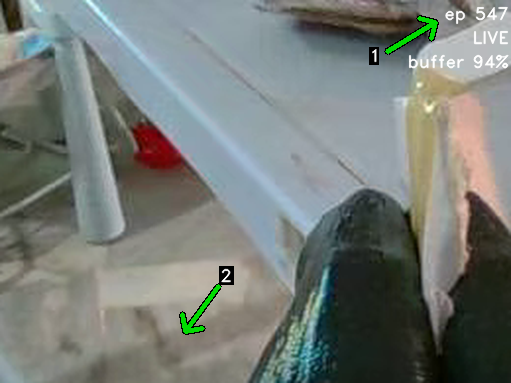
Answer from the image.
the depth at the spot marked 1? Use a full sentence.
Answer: Measured from the camera, the spot marked 1 is 39 cm away.
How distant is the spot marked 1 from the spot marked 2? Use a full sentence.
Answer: The spot marked 2 and the spot marked 1 are 100 cm apart.
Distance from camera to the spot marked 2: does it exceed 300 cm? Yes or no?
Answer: No
